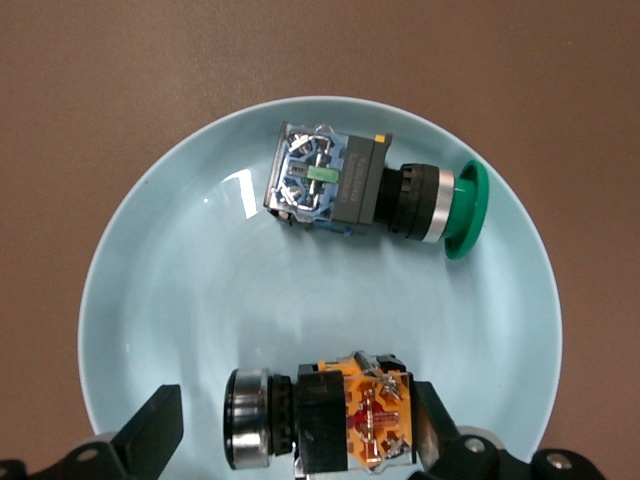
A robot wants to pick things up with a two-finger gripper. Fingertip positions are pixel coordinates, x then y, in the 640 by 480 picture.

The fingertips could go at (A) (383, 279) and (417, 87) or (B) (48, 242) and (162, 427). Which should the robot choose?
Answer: A

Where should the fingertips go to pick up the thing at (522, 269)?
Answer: [[327, 261], [337, 84]]

